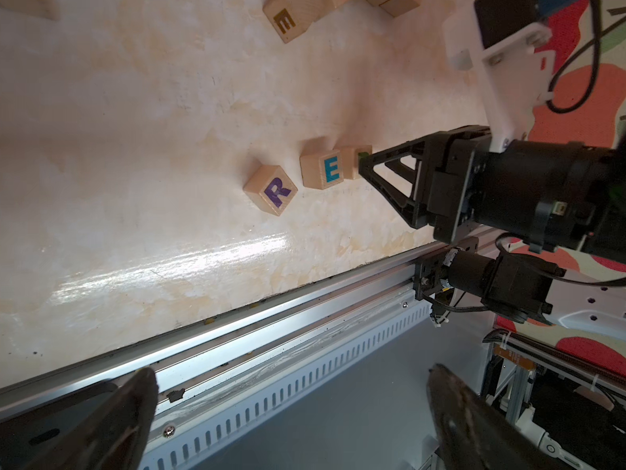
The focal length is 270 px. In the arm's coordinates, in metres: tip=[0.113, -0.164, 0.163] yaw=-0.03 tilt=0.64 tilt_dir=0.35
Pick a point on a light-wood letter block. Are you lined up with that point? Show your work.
Light-wood letter block: pixel (270, 188)
Spot straight below the gripper: (183, 255)
Offset right in the image ~ 0.065 m
Offset up in the image ~ 0.050 m
Image right, in the arm's axes = (cos(yaw), sin(yaw)) = (cos(-0.03), sin(-0.03)) = (1.000, -0.030)
Image up, in the arm's axes = (-sin(yaw), cos(yaw)) = (0.030, 1.000)
Move = offset right * image right + offset up * image up = 0.065 * (1.000, -0.030) + 0.050 * (0.030, 1.000) = (0.067, 0.048) m
Goal = tip + move = (0.113, -0.164) + (0.067, 0.048) = (0.180, -0.116) m
Distance to move = sqrt(0.067**2 + 0.048**2) = 0.082 m
Lined up (within 0.02 m)? 0.082 >= 0.02, so no
